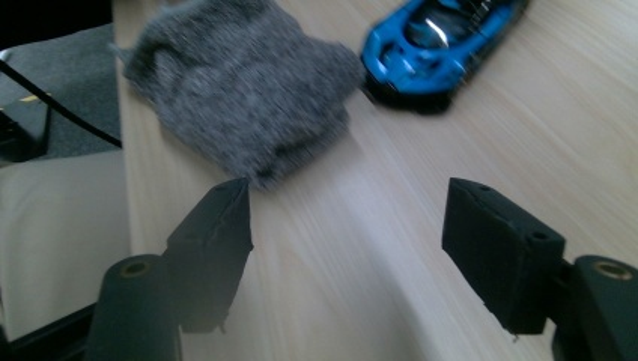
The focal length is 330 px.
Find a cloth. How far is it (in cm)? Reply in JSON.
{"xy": [240, 91], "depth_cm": 18.0}
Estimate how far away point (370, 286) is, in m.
0.146
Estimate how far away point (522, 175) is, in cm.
16.8
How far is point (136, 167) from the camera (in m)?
0.195
